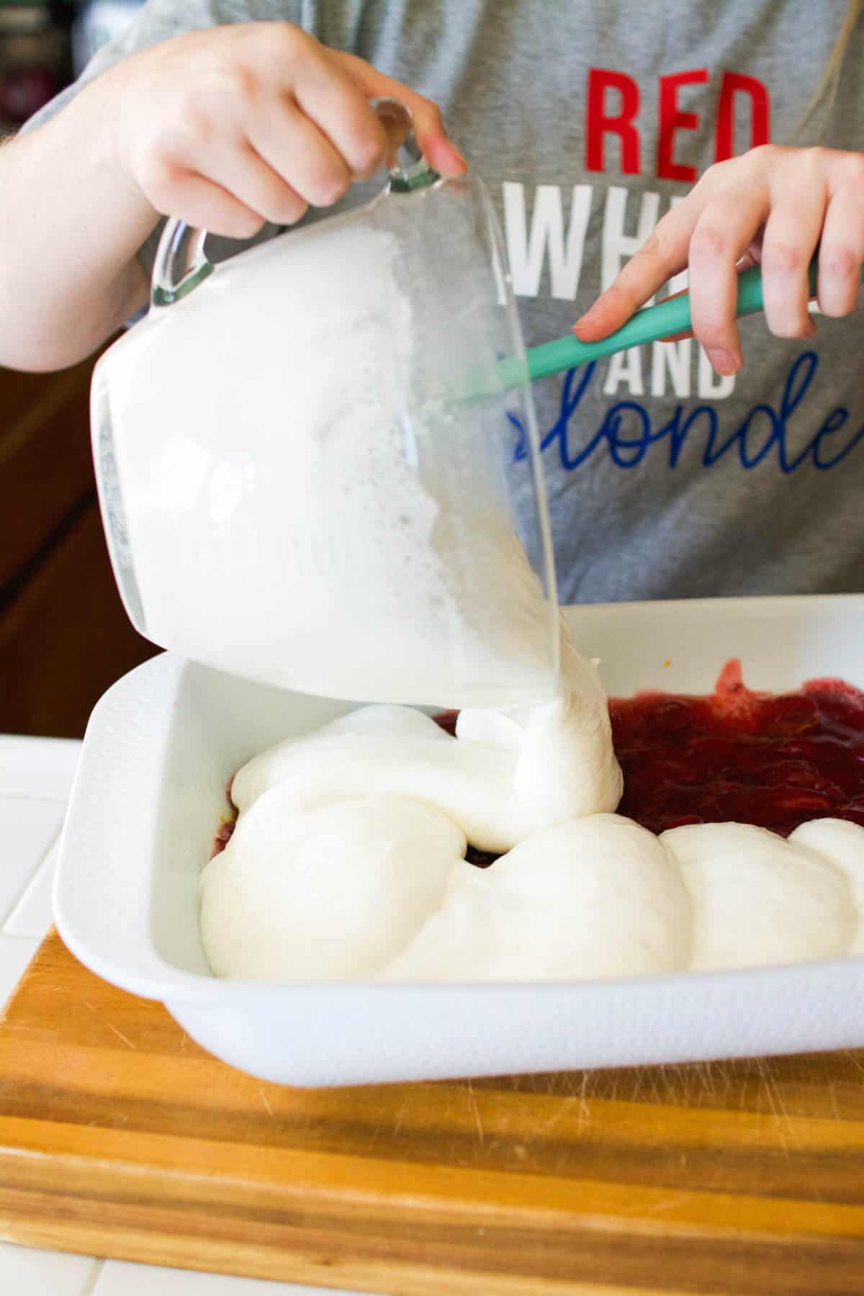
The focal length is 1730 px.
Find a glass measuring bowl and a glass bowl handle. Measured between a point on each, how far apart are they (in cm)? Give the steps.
Glass measuring bowl: at (335, 453), depth ≈ 55.9 cm
Glass bowl handle: at (189, 241), depth ≈ 61.5 cm
Offset across the image ≈ 9.8 cm
Depth offset = 61.5 - 55.9 = 5.6 cm
Distance = sqrt(offset across the image^2 + depth offset^2) = sqrt(9.8^2 + 5.6^2) = 11.3 cm
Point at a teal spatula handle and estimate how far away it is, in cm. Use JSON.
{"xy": [630, 330], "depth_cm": 61.6}
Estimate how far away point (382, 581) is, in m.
0.570
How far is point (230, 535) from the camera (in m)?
0.572
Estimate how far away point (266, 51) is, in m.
0.579
